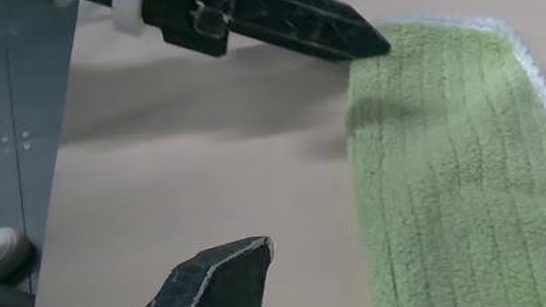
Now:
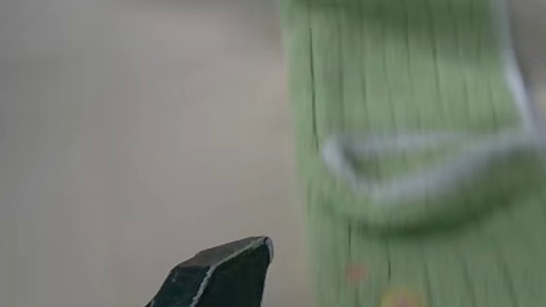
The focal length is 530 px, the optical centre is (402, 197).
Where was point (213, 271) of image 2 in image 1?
on the gripper
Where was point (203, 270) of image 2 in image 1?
on the gripper
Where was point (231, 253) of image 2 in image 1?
on the gripper
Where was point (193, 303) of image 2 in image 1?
on the gripper
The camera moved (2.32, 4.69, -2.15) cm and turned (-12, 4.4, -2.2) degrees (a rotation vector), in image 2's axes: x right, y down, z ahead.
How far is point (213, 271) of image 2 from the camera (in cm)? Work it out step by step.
In image 1: it moves with the camera, so can't triangulate
Depth ≈ 7.6 cm
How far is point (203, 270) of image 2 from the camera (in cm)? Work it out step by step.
In image 1: it moves with the camera, so can't triangulate
Depth ≈ 7.6 cm
